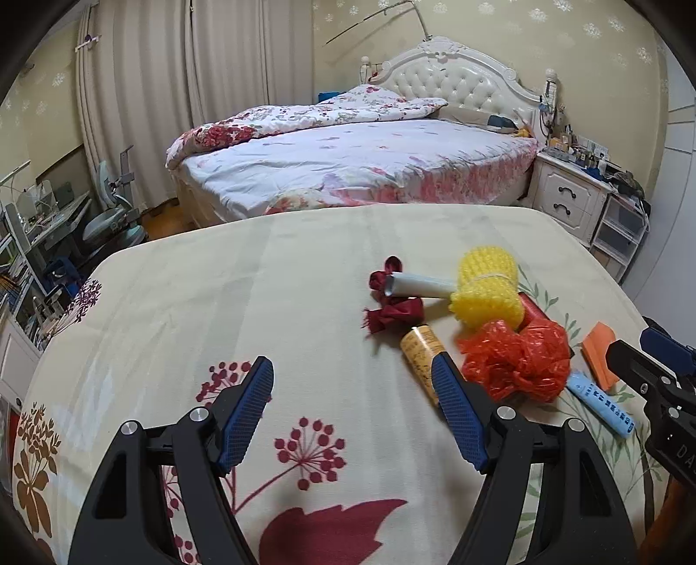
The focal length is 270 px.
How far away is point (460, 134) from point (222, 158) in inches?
40.64

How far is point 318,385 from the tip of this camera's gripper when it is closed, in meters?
0.048

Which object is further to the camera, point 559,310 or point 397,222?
point 397,222

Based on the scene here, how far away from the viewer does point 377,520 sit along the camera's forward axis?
0.101 metres

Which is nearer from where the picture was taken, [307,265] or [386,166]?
[307,265]

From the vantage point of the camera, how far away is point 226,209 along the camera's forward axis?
20.69 inches

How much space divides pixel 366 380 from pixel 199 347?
0.134 metres

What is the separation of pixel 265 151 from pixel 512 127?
64.48 inches

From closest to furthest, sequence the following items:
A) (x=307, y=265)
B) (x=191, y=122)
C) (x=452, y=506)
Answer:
(x=452, y=506)
(x=307, y=265)
(x=191, y=122)

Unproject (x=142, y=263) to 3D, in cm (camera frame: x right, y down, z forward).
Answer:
(-29.0, -4.1, 28.5)

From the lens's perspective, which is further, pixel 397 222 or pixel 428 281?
pixel 397 222

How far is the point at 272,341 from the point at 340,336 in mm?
51

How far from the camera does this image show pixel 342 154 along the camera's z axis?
60.6cm

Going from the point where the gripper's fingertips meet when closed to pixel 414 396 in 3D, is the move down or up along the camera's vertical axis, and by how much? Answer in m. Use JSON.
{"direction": "down", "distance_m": 0.031}

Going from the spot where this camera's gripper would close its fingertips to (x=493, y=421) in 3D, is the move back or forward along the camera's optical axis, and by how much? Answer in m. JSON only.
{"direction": "back", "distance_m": 0.062}

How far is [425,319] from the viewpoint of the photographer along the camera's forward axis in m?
0.202

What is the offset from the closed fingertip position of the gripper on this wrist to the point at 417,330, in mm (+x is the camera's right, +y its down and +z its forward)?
(42, -11, 36)

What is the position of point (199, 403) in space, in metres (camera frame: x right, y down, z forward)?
(-0.105, 0.077, 0.151)

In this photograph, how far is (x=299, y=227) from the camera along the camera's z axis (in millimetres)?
312

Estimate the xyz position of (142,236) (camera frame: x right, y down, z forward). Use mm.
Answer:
(-1610, -431, 1557)

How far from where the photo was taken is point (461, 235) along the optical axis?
290mm

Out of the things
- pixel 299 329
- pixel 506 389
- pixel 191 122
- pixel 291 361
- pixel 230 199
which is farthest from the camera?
pixel 191 122

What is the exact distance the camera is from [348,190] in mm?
456

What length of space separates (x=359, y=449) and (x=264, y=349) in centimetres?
9.9

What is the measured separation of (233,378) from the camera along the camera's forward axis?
0.167 meters

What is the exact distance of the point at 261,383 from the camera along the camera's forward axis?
0.331ft

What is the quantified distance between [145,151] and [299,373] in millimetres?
2660
